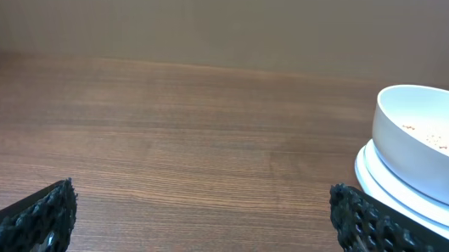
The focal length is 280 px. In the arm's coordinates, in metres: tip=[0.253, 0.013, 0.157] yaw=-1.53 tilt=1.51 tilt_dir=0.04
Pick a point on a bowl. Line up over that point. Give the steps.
Bowl: at (439, 111)
Where the gripper would land: below the picture
Offset right in the picture ≈ 0.302 m
Offset up in the picture ≈ 0.235 m
Picture right, in the arm's axes = (cos(yaw), sin(yaw)) = (cos(-1.53), sin(-1.53)) = (0.041, -0.999)
Picture up, in the arm's axes = (-sin(yaw), cos(yaw)) = (0.999, 0.041)
Move = offset right · picture right + offset up · picture up = 0.302 · (0.041, -0.999) + 0.235 · (0.999, 0.041) = (0.247, -0.292) m
Target = tip + move = (0.253, 0.013) + (0.247, -0.292) = (0.500, -0.279) m
Length of the move = √(0.247² + (-0.292)²) = 0.382 m
Lined up before moving (within 0.02 m)? 0.382 ≥ 0.02, so no
